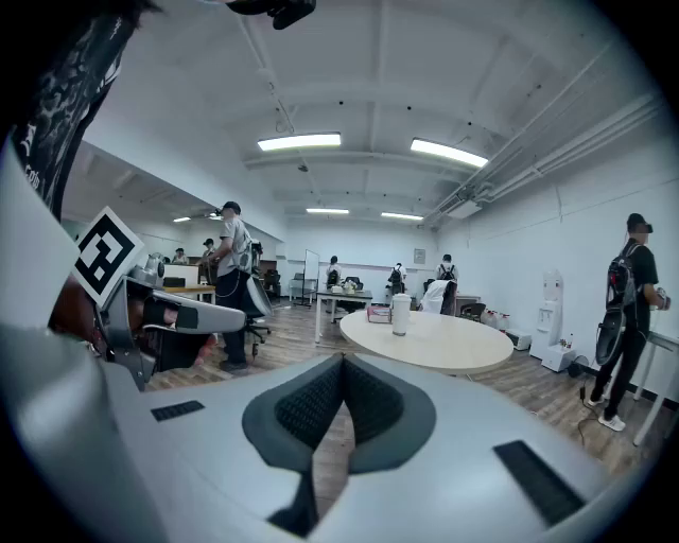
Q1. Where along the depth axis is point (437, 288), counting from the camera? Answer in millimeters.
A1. 1539 mm.

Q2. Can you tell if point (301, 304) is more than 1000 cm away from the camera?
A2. No.

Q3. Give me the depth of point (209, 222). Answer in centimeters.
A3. 488.6 cm.

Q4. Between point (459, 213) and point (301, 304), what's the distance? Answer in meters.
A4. 5.335 m.

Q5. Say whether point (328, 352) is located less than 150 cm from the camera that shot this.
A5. No.

